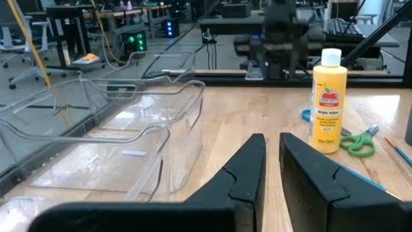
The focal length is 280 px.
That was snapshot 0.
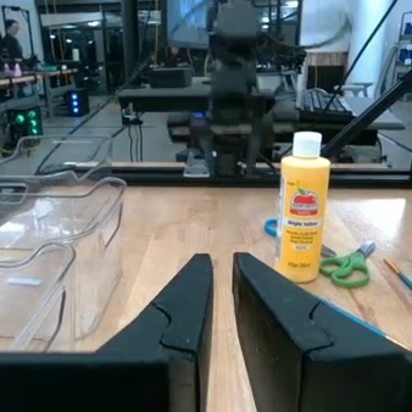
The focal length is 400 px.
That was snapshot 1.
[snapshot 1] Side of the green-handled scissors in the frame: right.
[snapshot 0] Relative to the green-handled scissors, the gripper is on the left.
